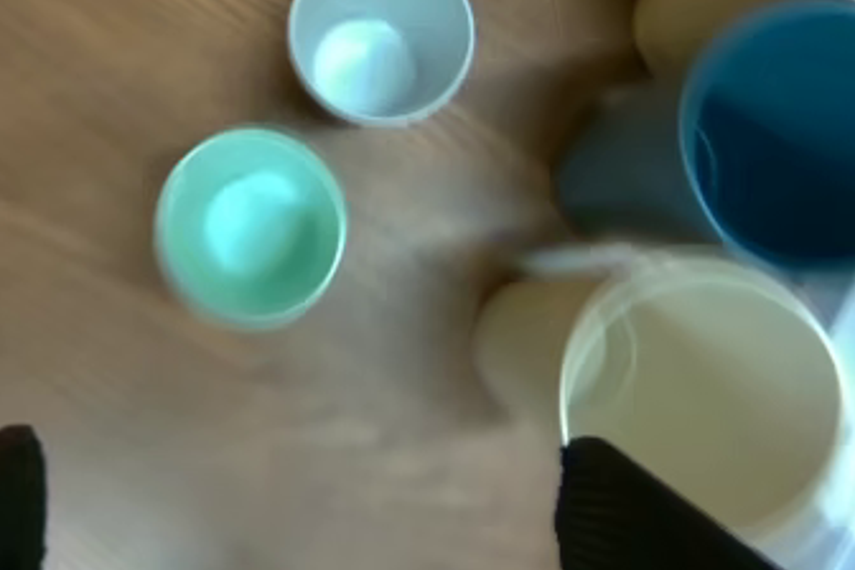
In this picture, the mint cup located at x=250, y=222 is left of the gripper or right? My answer: left.
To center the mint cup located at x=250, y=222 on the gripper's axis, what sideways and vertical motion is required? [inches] In the gripper frame, pointing the fingers straight at the mint cup located at x=250, y=222 calls for a shift of 1.2 in to the left and 5.3 in down.
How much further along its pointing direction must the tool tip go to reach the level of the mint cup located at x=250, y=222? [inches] About 11.6 in.
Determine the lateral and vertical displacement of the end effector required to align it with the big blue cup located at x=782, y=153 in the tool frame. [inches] Shift 7.9 in to the right and 2.9 in down.
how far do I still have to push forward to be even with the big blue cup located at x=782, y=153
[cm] 24.4 cm ahead.
